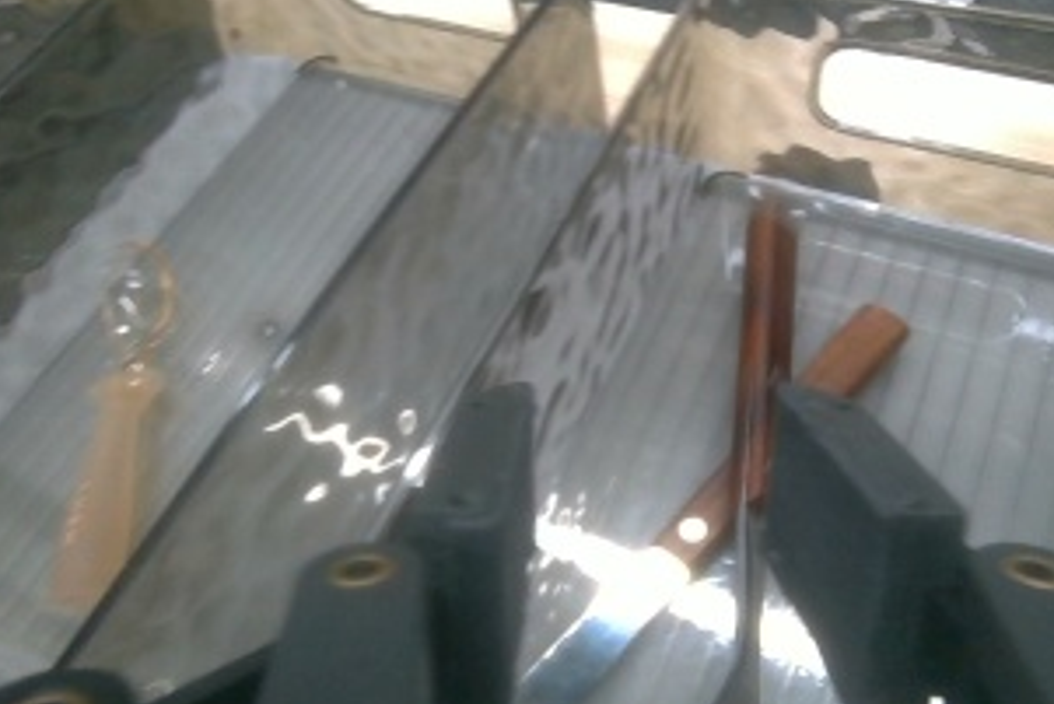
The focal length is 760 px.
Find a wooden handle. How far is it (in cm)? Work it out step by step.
Location: (103, 523)
Edges: (81, 612), (138, 370)
Size in pixels = √((138 − 81)² + (612 − 370)²) = 249 px
Actual size ≈ 7.9 cm
Distance from the camera = focal length × actual size / size in pixels = 760 × 7.9 / 249 = 24.1 cm
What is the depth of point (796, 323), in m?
0.24
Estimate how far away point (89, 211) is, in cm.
27.2
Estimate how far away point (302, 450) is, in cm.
18.5
